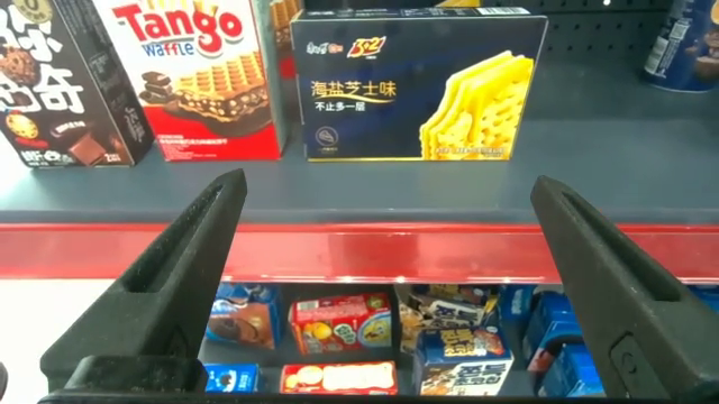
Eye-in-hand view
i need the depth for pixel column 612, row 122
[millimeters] 325mm
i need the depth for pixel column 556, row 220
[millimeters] 112mm
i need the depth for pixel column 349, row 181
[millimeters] 258mm
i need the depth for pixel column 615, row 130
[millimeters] 315mm
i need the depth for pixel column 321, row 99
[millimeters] 254mm
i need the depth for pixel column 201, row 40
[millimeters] 211mm
